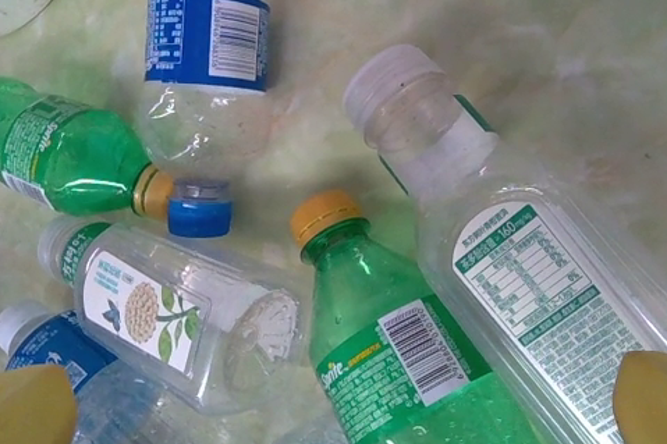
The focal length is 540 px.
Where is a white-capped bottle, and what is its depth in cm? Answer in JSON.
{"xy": [553, 291], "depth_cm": 15.2}
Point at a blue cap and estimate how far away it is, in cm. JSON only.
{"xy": [191, 217], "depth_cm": 25.2}
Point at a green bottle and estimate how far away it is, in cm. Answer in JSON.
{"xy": [70, 155], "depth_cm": 27.6}
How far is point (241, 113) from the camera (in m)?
0.24
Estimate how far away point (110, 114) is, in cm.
30.0
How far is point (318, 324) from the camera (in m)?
0.20
